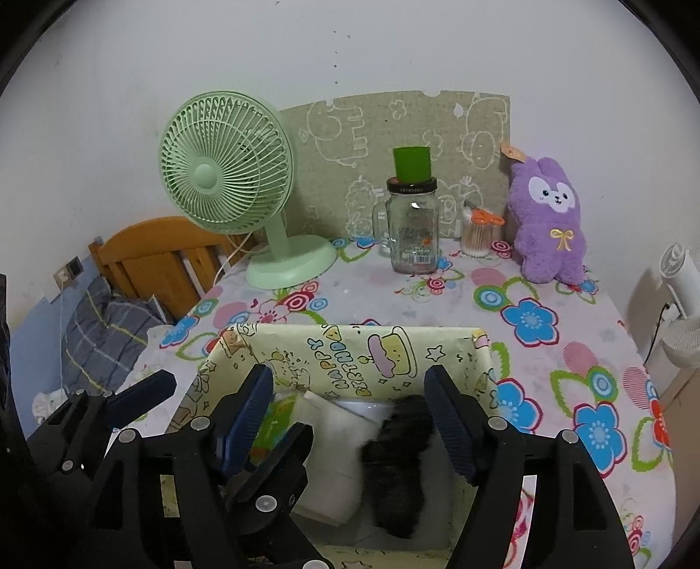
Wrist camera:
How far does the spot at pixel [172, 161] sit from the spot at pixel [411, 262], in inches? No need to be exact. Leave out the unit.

15

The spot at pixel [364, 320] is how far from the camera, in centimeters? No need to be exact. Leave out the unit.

34

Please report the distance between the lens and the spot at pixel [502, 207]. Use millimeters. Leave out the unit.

422

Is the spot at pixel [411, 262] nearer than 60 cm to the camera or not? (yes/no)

yes

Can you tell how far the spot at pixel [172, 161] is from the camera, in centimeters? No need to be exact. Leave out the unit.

28

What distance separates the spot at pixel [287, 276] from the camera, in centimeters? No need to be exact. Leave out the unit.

43

